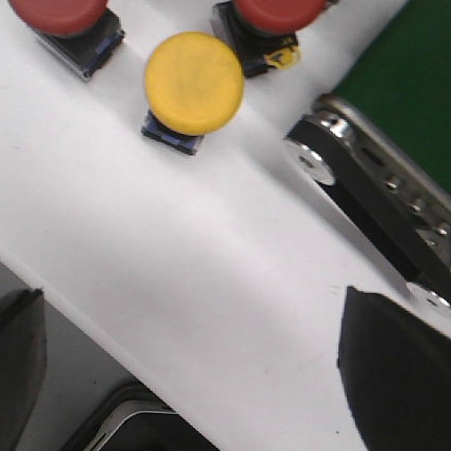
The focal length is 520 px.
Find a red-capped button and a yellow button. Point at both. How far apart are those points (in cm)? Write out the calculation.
Red-capped button: pixel (59, 5), depth ≈ 18.8 cm
Yellow button: pixel (194, 72), depth ≈ 19.4 cm
Gap across the image ≈ 5.4 cm
Depth gap = 19.4 - 18.8 = 0.6 cm
Straight-line distance = √(gap across the image² + depth gap²) = √(5.4² + 0.6²) = 5.4 cm
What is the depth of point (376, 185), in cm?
21.2
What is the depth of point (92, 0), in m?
0.190
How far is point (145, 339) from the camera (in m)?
0.266
